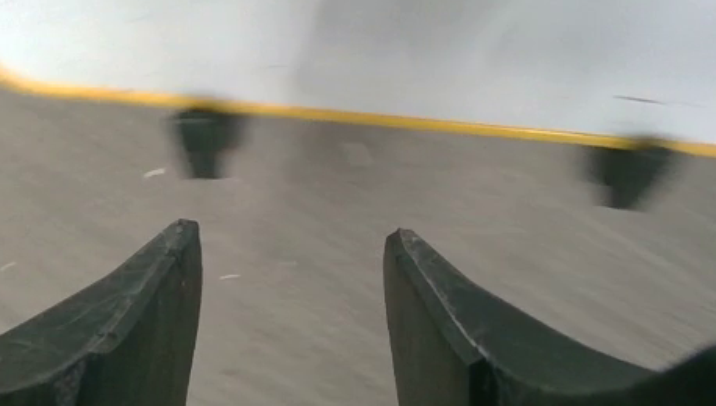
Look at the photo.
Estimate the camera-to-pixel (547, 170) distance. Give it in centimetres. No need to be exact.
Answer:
The depth is 25 cm.
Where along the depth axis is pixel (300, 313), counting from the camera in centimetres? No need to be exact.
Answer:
27 cm.
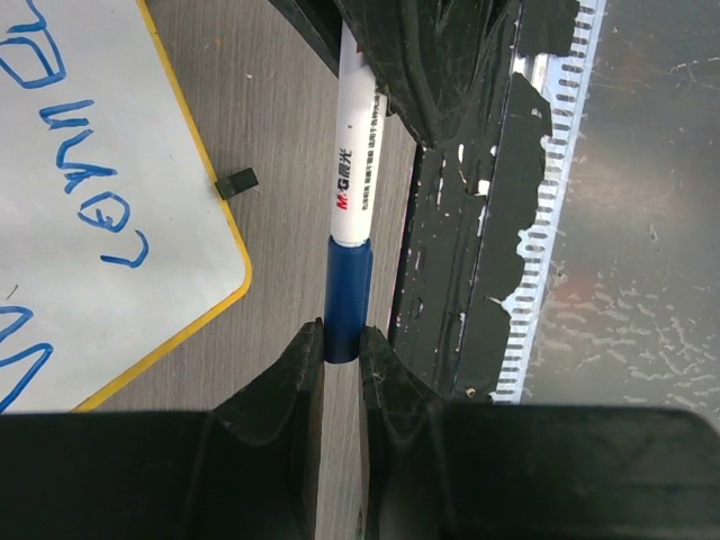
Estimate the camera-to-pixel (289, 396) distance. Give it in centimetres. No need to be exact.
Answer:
The depth is 9 cm.
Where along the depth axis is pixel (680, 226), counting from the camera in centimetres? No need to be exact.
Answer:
44 cm.
